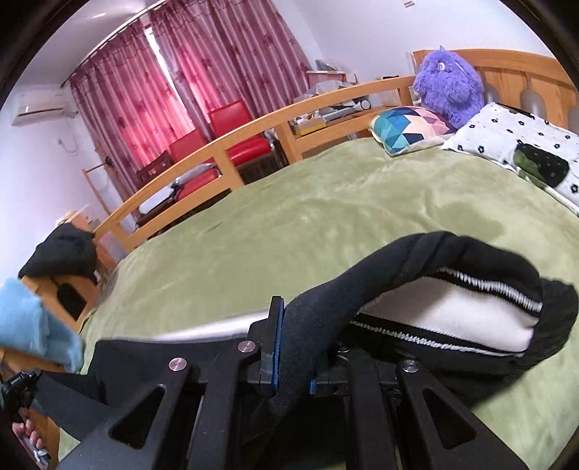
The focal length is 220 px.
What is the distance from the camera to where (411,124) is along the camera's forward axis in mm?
653

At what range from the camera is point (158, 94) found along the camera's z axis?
151.8 centimetres

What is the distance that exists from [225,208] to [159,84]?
6.239 feet

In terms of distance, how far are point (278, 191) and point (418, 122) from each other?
599mm

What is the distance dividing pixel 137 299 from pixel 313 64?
8.060ft

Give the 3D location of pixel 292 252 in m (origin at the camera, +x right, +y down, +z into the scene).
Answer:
(-0.003, 0.014, 0.484)

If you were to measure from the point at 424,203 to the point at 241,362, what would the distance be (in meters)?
0.50

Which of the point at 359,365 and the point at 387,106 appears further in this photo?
the point at 387,106

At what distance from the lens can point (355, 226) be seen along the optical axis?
46.7 cm

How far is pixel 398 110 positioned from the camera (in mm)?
738

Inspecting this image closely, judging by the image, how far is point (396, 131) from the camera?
2.214ft

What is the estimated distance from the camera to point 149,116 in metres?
1.61

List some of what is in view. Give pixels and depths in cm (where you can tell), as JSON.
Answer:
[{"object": "purple plush toy", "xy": [449, 87], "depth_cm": 56.3}, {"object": "pants", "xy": [470, 260]}, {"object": "green cover", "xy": [326, 203], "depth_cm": 58.5}, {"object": "white-stitched band", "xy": [452, 318]}]

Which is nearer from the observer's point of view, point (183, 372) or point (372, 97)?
point (183, 372)

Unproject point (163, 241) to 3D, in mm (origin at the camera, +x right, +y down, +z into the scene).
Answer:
(-553, -20, 834)

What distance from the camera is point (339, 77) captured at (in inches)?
58.90

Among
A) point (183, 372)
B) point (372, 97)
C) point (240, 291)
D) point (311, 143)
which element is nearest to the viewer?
point (183, 372)

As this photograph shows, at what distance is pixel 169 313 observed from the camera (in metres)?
0.48
